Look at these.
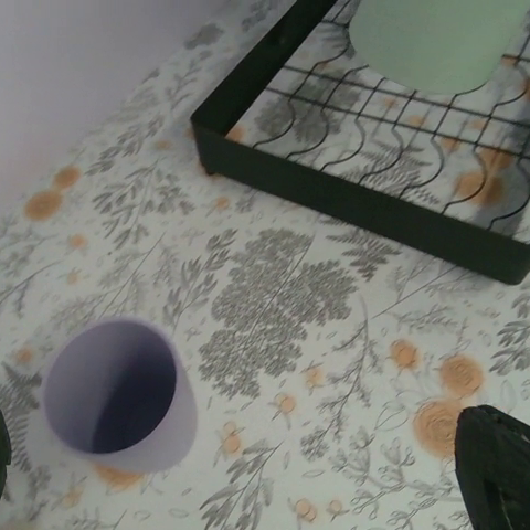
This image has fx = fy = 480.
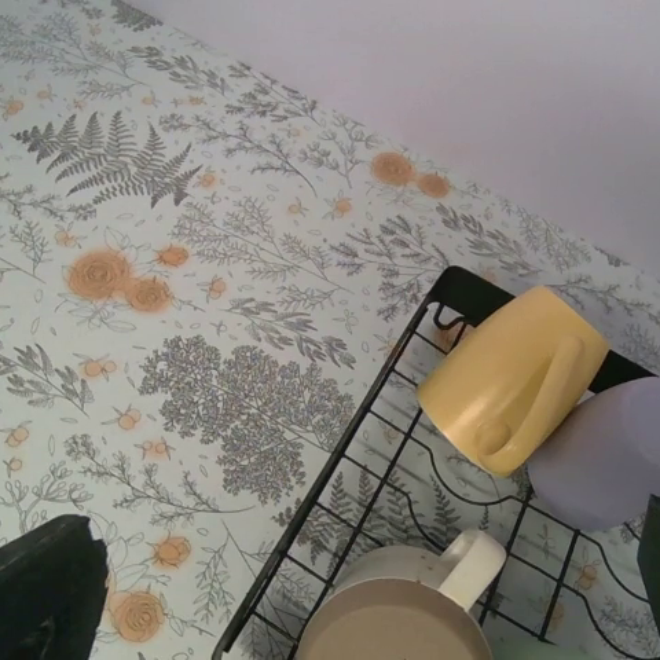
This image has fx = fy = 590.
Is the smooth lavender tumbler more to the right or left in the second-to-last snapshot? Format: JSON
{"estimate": "left"}
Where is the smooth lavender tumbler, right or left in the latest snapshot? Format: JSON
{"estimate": "right"}
